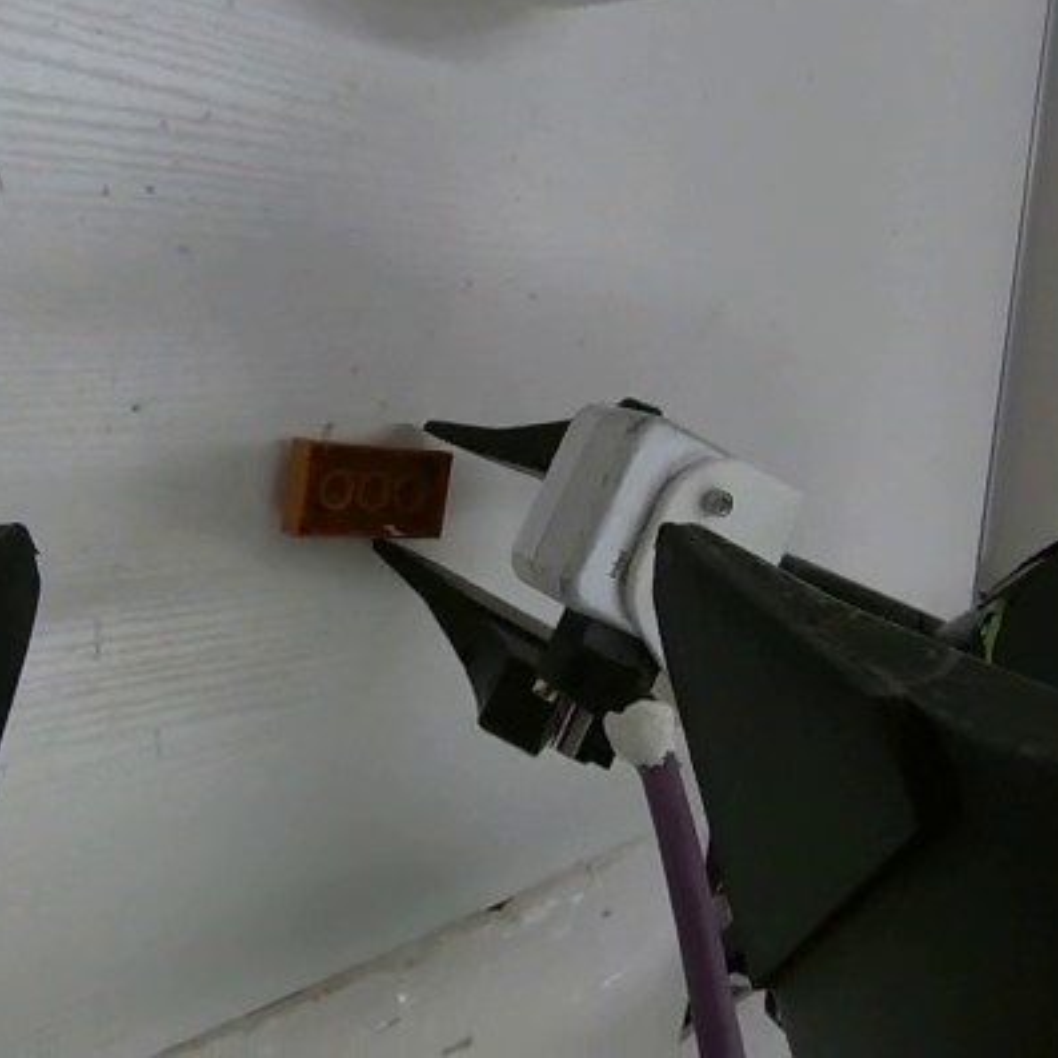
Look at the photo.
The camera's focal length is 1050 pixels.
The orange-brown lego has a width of 0.031 metres.
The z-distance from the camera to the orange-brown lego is 0.348 metres.
